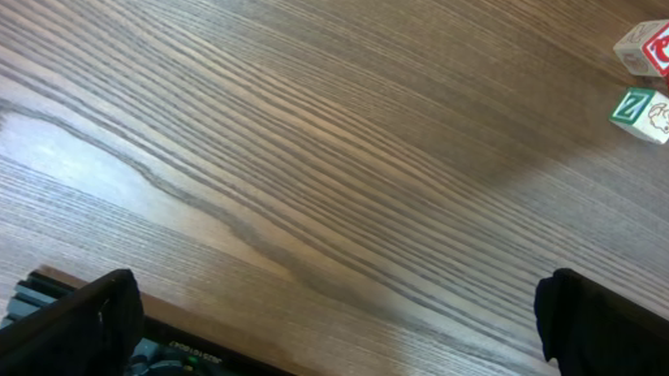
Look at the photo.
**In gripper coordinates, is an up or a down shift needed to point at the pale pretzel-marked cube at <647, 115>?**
down

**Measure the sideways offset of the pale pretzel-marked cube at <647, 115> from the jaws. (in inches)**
right: 8.7 inches

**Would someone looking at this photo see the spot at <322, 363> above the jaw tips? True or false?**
false

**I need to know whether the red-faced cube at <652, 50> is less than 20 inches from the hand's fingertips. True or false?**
true

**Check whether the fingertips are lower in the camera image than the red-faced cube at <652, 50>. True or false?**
true

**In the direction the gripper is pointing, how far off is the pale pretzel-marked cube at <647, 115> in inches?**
8.4 inches

